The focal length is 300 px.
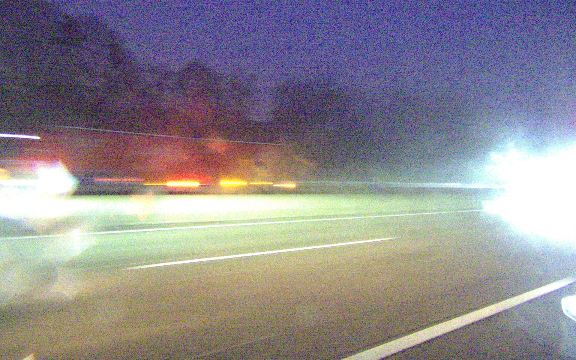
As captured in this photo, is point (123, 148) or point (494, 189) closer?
point (123, 148)

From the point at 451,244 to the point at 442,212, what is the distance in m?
7.99

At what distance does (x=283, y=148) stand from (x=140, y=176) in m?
12.6

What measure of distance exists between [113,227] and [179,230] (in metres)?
2.56

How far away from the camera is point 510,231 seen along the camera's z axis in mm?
9292

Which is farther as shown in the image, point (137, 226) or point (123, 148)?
point (123, 148)

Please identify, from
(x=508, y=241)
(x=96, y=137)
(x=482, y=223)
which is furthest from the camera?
(x=96, y=137)

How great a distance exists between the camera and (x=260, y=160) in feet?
82.7

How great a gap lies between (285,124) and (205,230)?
5507 centimetres

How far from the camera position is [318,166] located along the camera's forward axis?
1944 inches

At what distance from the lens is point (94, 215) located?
29.7 feet

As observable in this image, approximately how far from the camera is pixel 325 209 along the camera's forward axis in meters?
13.4

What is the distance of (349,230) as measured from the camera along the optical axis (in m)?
8.89

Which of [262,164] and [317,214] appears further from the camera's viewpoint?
[262,164]

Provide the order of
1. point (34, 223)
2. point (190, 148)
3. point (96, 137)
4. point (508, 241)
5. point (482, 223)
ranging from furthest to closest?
1. point (190, 148)
2. point (96, 137)
3. point (482, 223)
4. point (34, 223)
5. point (508, 241)

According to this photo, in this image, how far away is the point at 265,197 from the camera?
1214 cm

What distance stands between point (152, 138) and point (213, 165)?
530 centimetres

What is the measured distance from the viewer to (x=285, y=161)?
26.5 meters

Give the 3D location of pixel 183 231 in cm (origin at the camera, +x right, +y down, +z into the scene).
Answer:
(-292, 130, 807)

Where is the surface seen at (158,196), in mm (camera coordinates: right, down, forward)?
(-4506, 460, 10102)

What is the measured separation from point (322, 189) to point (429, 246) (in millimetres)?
9006

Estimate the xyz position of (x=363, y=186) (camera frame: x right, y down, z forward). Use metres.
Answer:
(4.14, 0.21, 16.68)

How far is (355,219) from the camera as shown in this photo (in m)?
11.4
